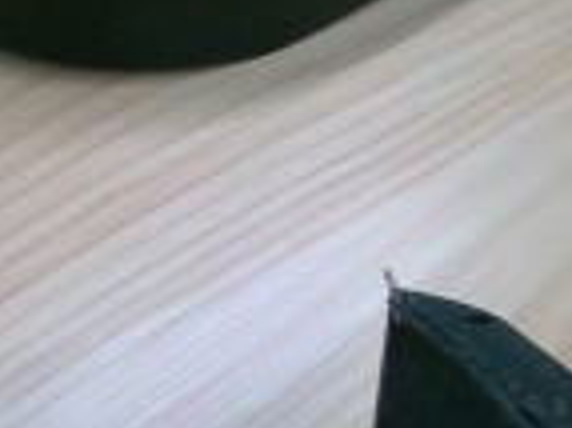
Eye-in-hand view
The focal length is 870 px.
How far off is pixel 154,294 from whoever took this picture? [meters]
0.168 meters from the camera.
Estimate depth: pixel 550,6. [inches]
Maybe 9.4 inches.
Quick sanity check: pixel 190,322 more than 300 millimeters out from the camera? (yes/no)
no
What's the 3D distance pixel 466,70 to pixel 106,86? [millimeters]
That's roughly 83 millimeters.
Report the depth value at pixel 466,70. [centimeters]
Maybe 22.1 centimeters.
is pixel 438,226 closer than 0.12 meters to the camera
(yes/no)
no
